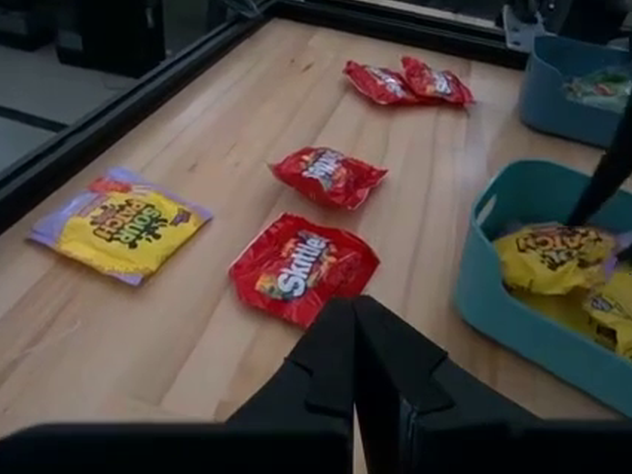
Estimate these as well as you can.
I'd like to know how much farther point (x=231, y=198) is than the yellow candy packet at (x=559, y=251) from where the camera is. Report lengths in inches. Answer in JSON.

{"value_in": 2.8}

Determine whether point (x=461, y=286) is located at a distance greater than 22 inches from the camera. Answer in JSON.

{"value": false}

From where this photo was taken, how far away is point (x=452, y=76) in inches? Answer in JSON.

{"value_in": 19.3}

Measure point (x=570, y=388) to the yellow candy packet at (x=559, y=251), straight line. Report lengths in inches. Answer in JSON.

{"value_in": 2.6}

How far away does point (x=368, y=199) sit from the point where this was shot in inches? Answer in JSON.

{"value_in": 13.1}

